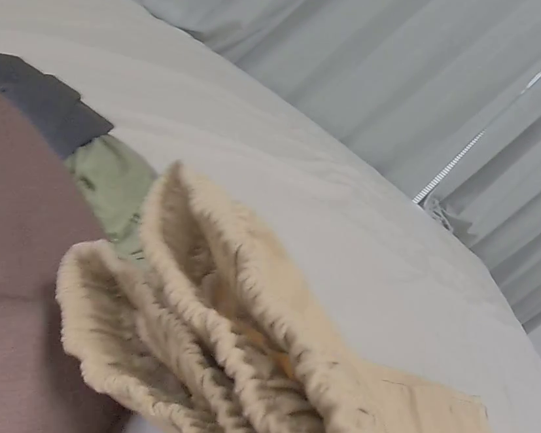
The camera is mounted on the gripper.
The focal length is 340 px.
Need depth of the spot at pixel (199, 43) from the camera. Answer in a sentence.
The camera is separated from the spot at pixel (199, 43) by 101 centimeters.
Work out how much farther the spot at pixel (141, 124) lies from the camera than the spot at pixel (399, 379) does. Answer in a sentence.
The depth offset of the spot at pixel (141, 124) relative to the spot at pixel (399, 379) is 7 centimeters.
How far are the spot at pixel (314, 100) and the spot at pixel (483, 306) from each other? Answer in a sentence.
The 3D distance between the spot at pixel (314, 100) and the spot at pixel (483, 306) comes to 85 centimeters.
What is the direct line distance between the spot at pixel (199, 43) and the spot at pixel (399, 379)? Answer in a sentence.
The direct distance between the spot at pixel (199, 43) and the spot at pixel (399, 379) works out to 104 centimeters.
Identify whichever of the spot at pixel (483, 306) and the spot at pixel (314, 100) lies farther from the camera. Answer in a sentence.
Seen from the camera, of the spot at pixel (483, 306) and the spot at pixel (314, 100) the further one is the spot at pixel (314, 100).
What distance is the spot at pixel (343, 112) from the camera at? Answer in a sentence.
The camera depth at the spot at pixel (343, 112) is 118 centimeters.
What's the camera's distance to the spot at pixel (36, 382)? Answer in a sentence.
The estimated depth of the spot at pixel (36, 382) from the camera is 10 centimeters.
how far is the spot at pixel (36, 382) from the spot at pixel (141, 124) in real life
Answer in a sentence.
A string stretched from the spot at pixel (141, 124) to the spot at pixel (36, 382) would measure 32 centimeters.
